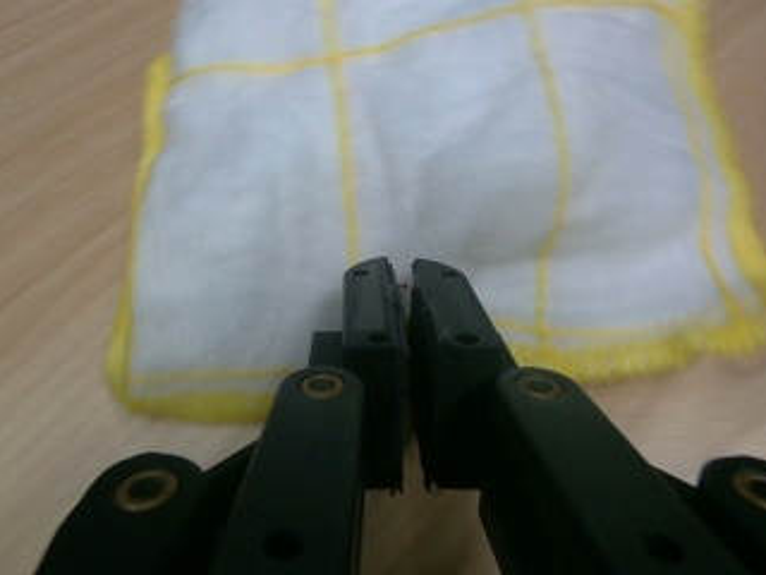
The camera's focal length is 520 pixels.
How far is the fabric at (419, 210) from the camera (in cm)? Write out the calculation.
Physical size: about 14.9 cm
Edge pixels: (135, 210), (748, 210)
Size in pixels = 748 - 135 = 613 px
Distance = focal length * physical size / size in pixels = 520 * 14.9 / 613 = 12.6 cm
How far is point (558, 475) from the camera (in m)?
0.054
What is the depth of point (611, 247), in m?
0.119
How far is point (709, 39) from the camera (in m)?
0.142
